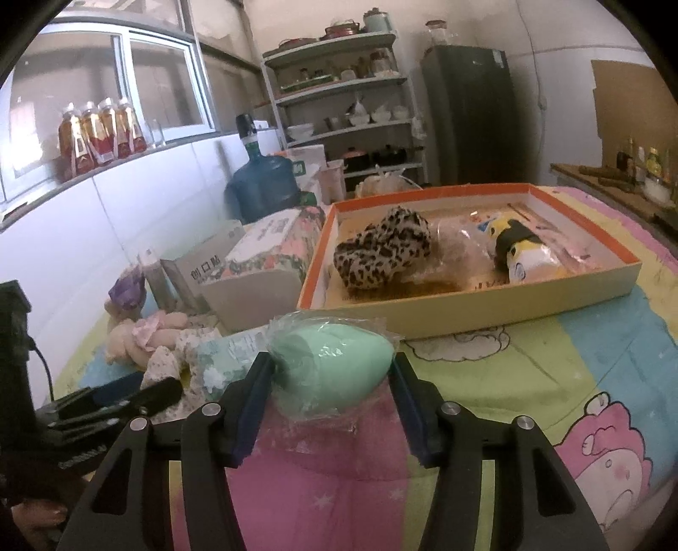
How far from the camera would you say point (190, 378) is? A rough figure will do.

7 in

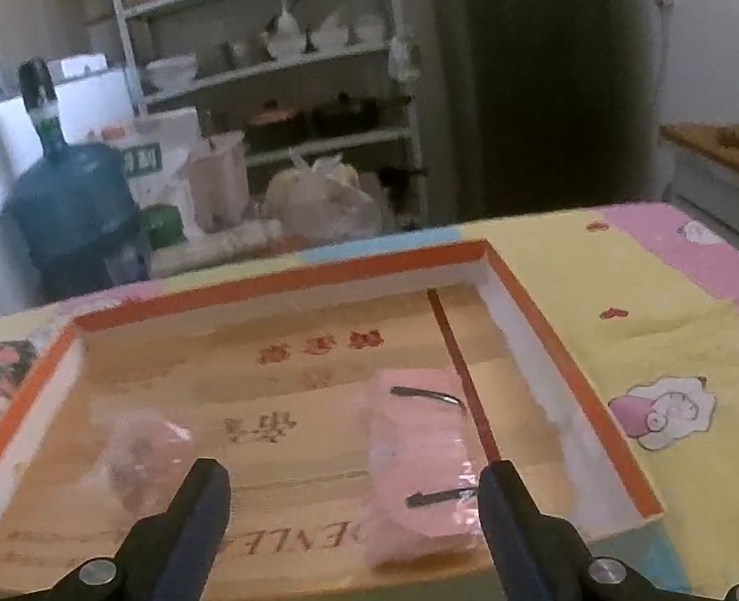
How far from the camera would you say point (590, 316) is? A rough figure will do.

12 in

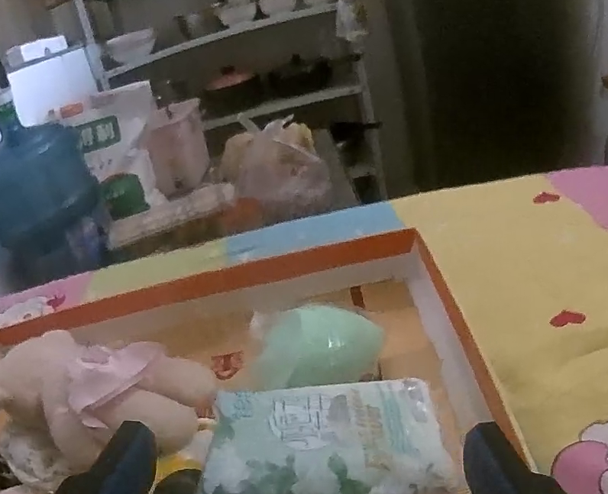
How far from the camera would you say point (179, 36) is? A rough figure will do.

71 in

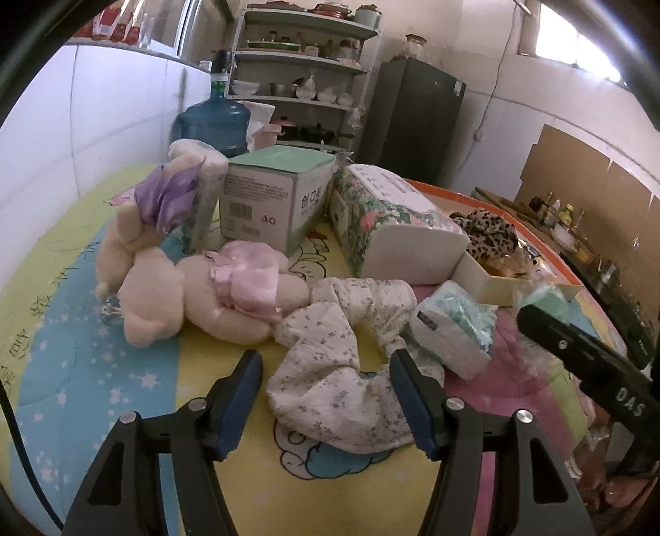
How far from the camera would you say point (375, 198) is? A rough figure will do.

7 in

